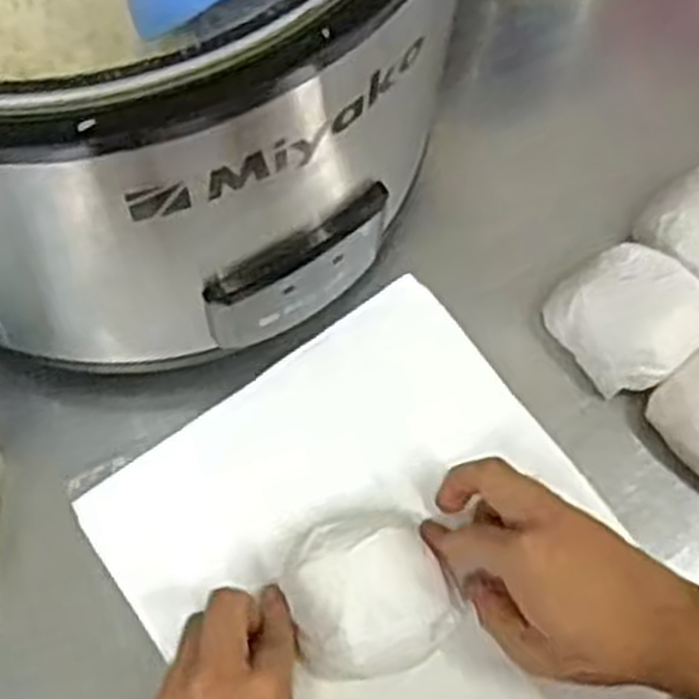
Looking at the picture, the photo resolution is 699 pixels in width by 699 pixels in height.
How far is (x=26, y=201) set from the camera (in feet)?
1.609

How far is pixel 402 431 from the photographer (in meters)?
0.626

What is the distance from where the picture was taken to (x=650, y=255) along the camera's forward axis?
2.030 feet

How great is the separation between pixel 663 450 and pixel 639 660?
15.6 cm

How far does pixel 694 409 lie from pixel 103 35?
0.381m

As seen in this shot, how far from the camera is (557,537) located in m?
0.525

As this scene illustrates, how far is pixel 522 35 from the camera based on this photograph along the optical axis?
32.56 inches

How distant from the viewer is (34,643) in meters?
0.586

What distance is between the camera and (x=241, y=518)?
23.93 inches

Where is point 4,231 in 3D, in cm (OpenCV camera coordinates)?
(-17.5, -6.0, 50.6)

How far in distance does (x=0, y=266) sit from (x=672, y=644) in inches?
15.01

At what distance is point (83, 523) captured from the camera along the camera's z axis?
0.595m

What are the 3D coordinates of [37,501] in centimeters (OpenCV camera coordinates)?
(-18.4, 8.9, 59.7)

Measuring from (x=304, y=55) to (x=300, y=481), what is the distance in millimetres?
311

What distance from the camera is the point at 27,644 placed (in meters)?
0.587

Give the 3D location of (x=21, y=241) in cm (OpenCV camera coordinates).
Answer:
(-16.9, -5.6, 51.5)

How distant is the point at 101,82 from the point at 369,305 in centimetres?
32.5

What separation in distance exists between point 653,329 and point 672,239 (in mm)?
66
